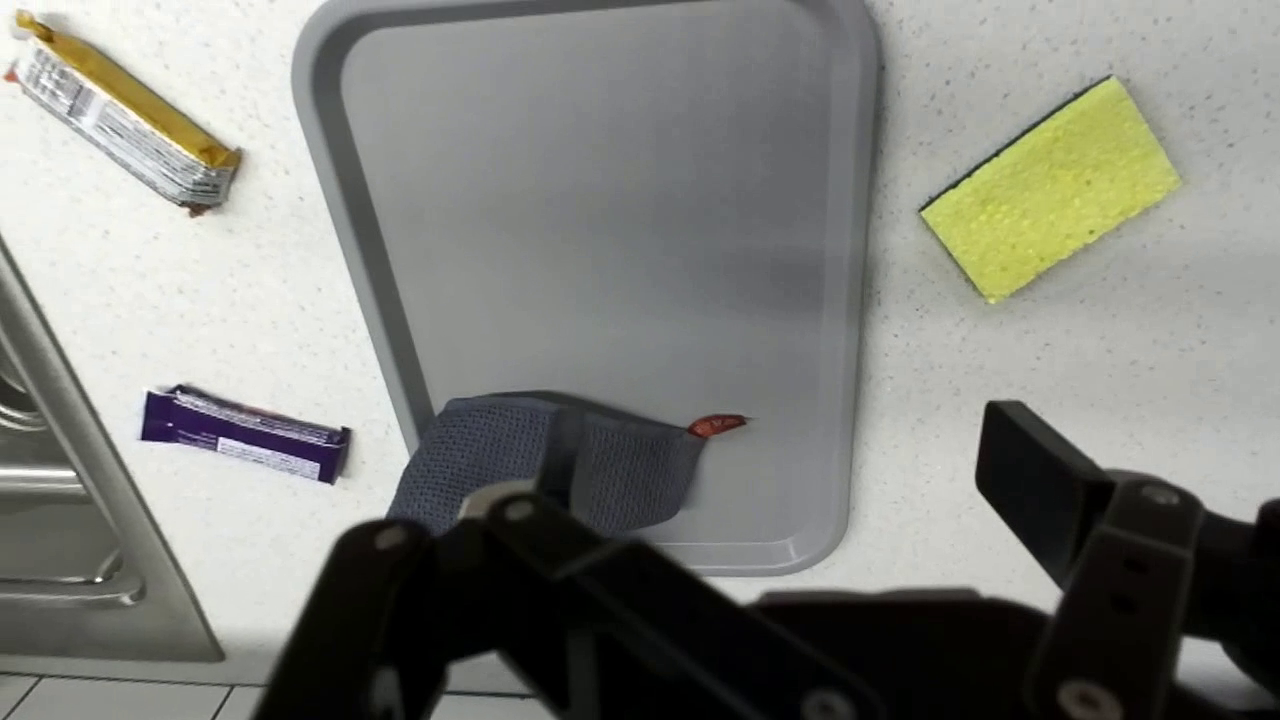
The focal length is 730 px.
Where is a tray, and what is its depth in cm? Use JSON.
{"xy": [600, 220], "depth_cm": 42.7}
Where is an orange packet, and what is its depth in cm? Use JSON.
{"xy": [125, 117], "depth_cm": 39.3}
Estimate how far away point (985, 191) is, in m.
0.388
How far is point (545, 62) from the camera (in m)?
0.384
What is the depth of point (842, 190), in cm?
40.2
